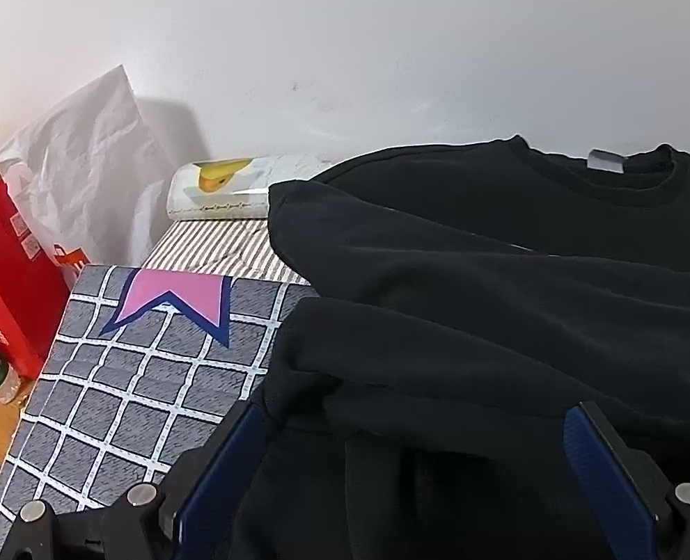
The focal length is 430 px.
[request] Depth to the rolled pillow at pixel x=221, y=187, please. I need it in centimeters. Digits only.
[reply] 39.2
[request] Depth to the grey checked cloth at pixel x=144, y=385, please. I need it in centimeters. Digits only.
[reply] 26.2
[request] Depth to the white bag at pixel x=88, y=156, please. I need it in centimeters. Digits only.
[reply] 39.4
